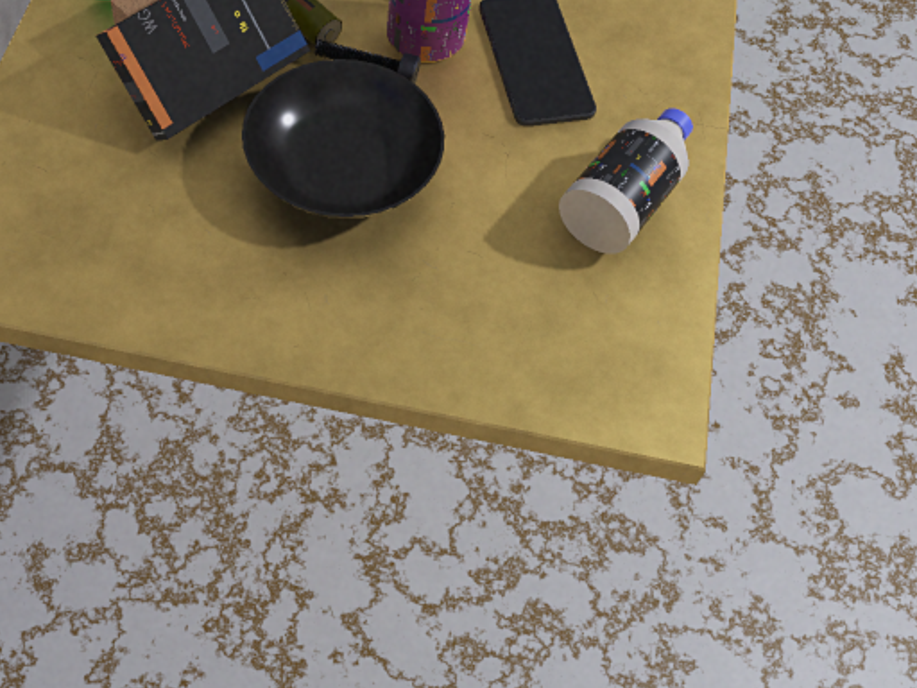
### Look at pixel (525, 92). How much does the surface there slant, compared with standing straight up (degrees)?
90°

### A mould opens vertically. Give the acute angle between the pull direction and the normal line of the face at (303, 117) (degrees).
32°

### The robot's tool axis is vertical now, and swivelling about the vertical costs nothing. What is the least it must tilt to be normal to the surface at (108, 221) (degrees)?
0°

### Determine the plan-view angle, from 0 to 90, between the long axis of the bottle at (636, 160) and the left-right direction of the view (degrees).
55°

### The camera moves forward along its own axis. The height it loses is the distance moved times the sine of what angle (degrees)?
59°

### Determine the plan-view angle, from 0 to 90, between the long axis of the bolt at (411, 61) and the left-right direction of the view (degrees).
15°

